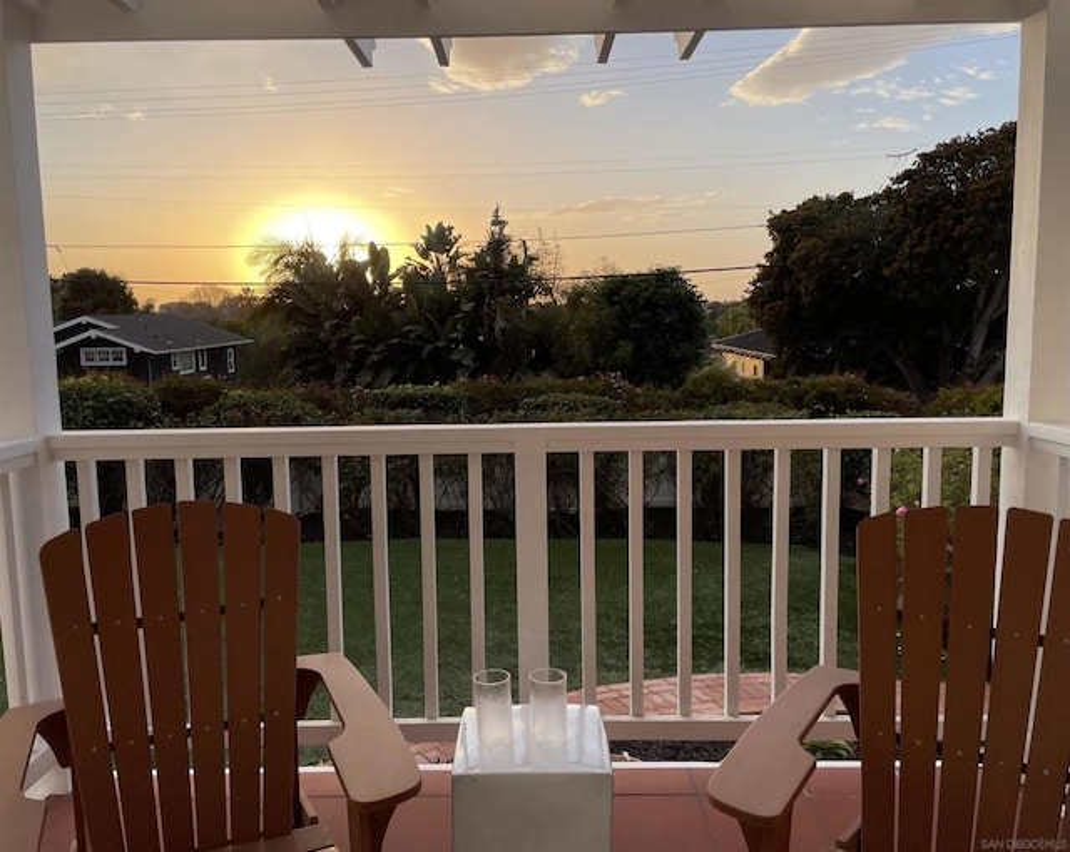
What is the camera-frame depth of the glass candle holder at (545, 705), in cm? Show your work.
Edge pixels: (547, 667), (547, 743)
True span across the view ~ 16.7 cm
Span in pixels = 743 - 667 = 76 px
Focal length ~ 820 px
Distance = focal length * true span / span in pixels = 820 * 16.7 / 76 = 180.2 cm
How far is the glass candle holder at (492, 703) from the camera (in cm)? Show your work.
Edge pixels: (491, 668), (493, 748)
True span across the view ~ 17.7 cm
Span in pixels = sqrt((493 - 491)**2 + (748 - 668)**2) = 80 px
Distance = focal length * true span / span in pixels = 820 * 17.7 / 80 = 181.4 cm
